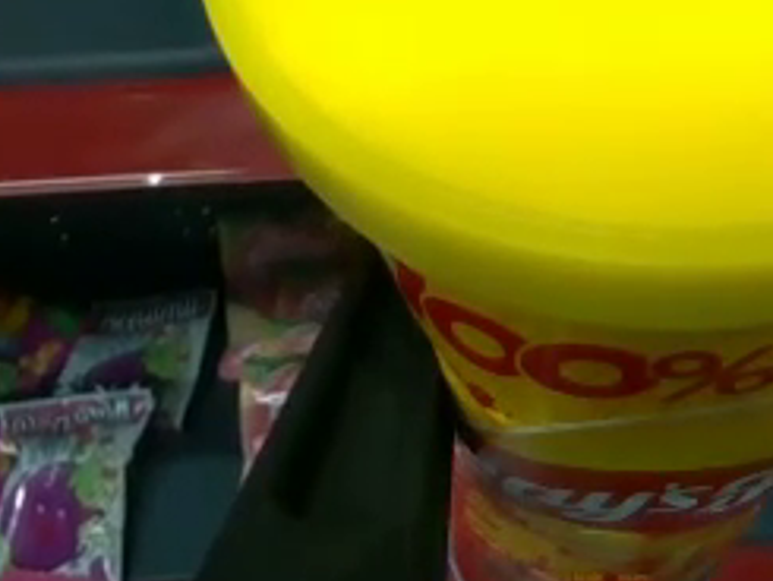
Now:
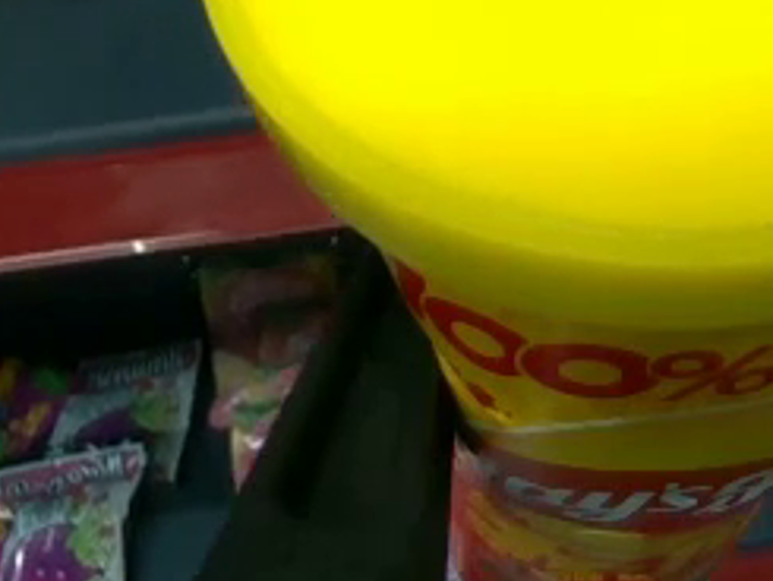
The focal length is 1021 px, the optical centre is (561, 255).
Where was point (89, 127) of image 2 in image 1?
[128, 53]
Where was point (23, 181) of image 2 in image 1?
[57, 102]
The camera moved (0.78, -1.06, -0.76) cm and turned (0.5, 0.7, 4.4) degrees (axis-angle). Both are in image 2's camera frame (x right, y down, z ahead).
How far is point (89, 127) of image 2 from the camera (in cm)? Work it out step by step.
Match in image 1: (128, 53)
Lens distortion: small
Corrected for the turn = (128, 53) rotated by (-0.5, -0.7, -4.4) degrees = (100, 96)
Shift in y = 96 − 127 = -31 px
Pixels from centre = 96 − 255 = -159 px
Depth = (focal length × move down − pixels from centre × move ahead) / shift = (1021 × (-1.06) − (-159) × (-0.76)) / (-31) = (-1082.26 − 120.84) / (-31) = -1203.1 / (-31) = 38.8 cm
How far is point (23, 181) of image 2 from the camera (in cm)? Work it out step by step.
Match in image 1: (57, 102)
Lens distortion: small
Corrected for the turn = (57, 102) rotated by (-0.5, -0.7, -4.4) degrees = (32, 150)
Shift in y = 150 − 181 = -31 px
Pixels from centre = 150 − 255 = -105 px
Depth = (focal length × move down − pixels from centre × move ahead) / shift = (1021 × (-1.06) − (-105) × (-0.76)) / (-31) = (-1082.26 − 79.8) / (-31) = -1162.06 / (-31) = 37.5 cm
